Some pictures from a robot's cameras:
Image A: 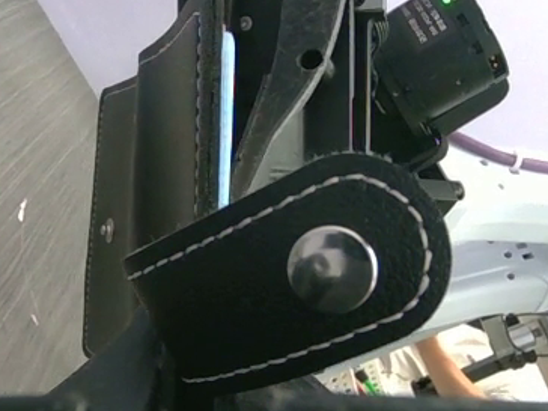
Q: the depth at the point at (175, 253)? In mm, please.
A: about 74 millimeters
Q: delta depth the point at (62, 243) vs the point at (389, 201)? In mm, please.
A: about 430 millimeters
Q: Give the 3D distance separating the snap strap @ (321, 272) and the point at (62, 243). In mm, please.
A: about 463 millimeters
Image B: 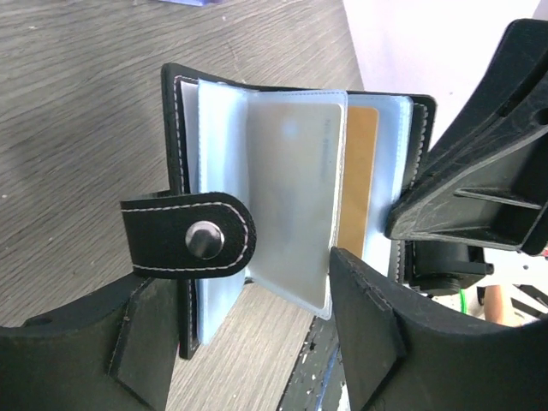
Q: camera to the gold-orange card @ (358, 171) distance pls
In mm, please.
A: about 150 millimeters
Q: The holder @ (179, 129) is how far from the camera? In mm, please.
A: about 112 millimeters
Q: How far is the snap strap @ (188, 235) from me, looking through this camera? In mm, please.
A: about 92 millimeters
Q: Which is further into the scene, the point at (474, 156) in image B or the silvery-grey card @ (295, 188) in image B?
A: the point at (474, 156) in image B
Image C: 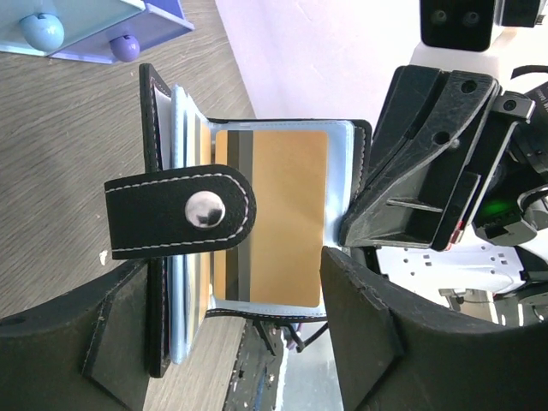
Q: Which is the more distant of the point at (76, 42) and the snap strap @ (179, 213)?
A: the point at (76, 42)
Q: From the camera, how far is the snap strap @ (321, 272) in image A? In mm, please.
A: about 70 millimeters
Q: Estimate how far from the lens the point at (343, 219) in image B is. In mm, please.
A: about 155 millimeters
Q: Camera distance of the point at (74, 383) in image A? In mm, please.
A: about 84 millimeters
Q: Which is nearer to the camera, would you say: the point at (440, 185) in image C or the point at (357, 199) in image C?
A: the point at (357, 199) in image C
